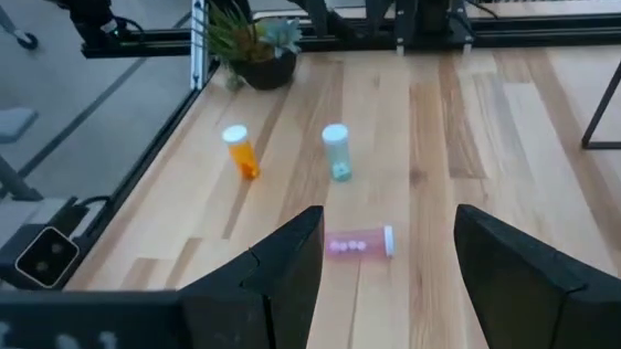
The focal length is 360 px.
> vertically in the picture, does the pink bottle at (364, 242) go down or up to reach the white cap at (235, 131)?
up
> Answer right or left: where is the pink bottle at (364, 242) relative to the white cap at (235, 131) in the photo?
right
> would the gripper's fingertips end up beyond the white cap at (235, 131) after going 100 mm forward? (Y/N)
N
